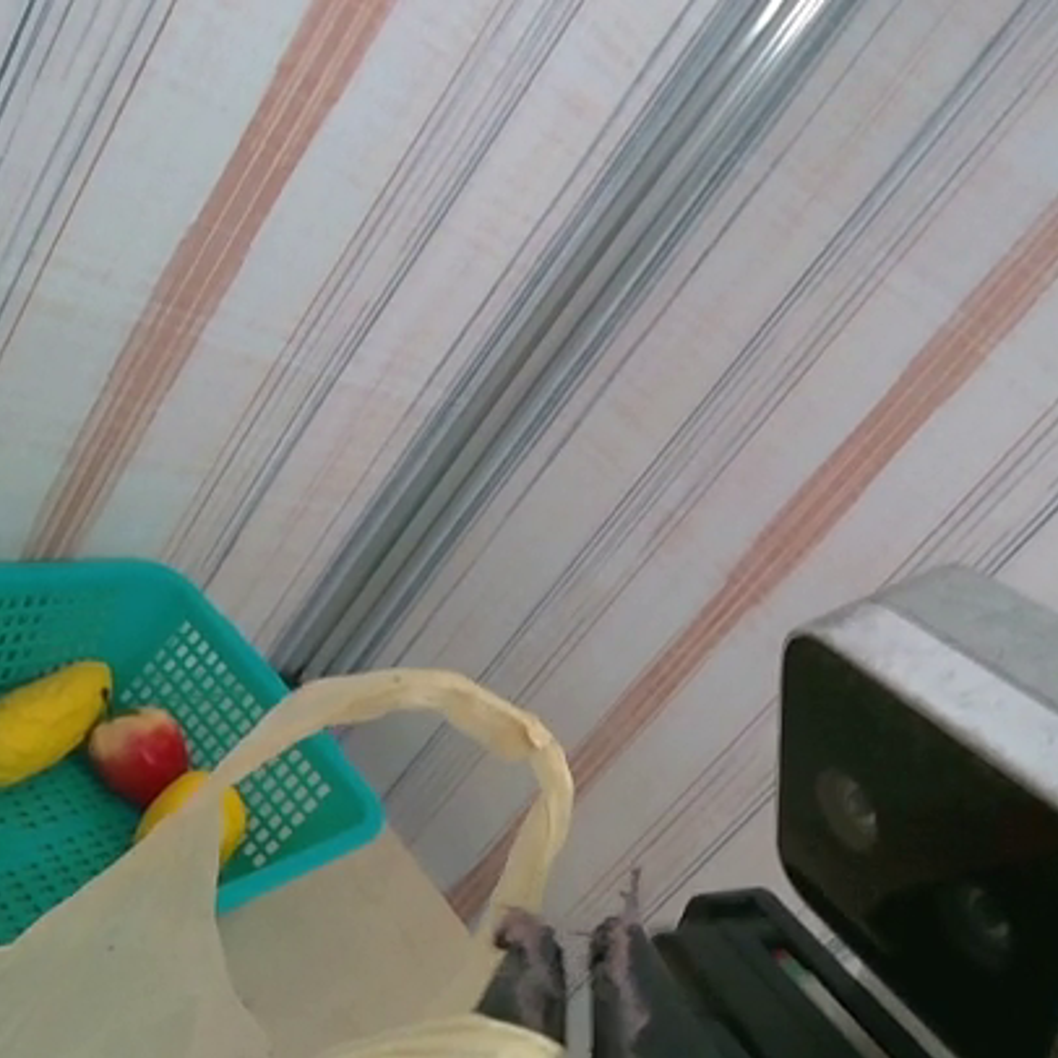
What sign is the red apple's horizontal offset from centre if leftward counts as positive, positive or negative?
=> positive
If this image were projected onto a see-through screen, is the red apple on the right or left for viewers on the projector's side?
=> left
